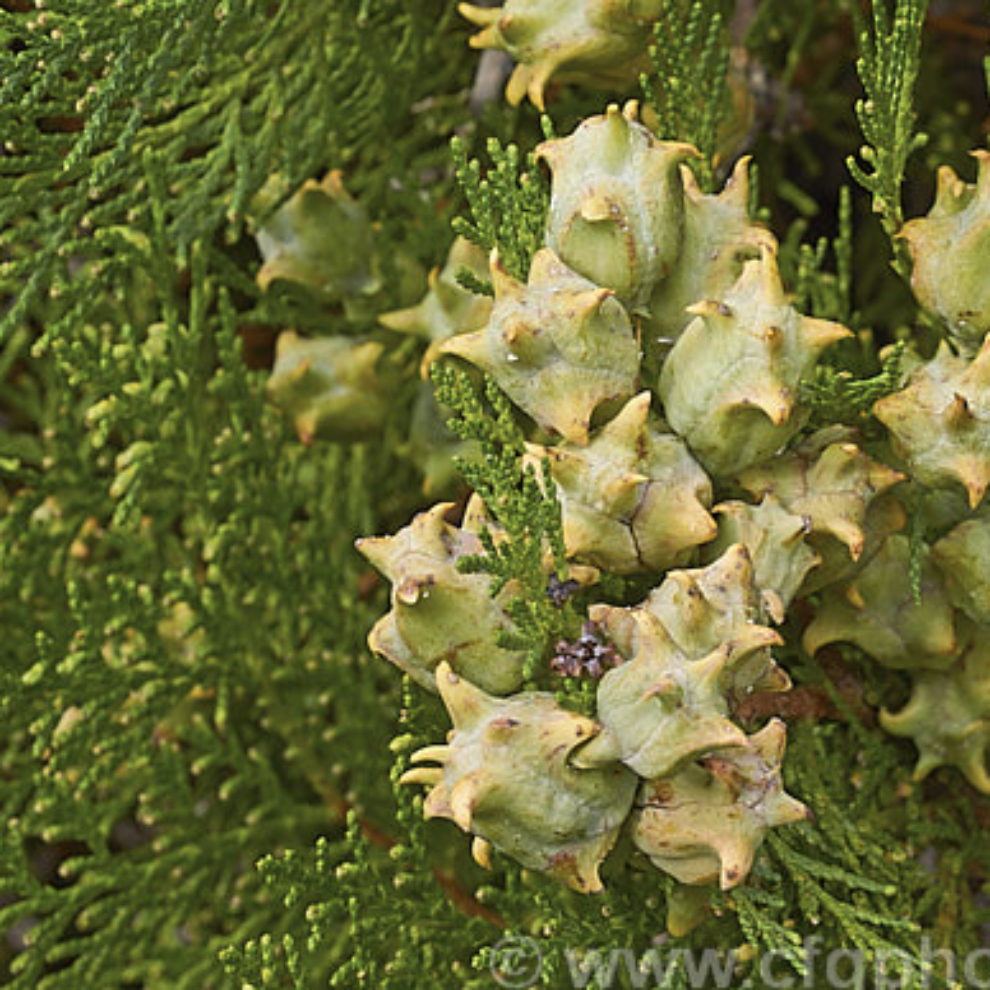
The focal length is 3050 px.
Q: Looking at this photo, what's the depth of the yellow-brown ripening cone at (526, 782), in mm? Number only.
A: 255
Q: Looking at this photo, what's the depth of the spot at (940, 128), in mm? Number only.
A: 351
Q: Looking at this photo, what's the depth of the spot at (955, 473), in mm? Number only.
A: 276
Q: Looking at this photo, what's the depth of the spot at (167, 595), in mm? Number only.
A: 346
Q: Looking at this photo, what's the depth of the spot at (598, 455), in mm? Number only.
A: 264
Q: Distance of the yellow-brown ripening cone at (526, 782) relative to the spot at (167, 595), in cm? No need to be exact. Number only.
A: 10
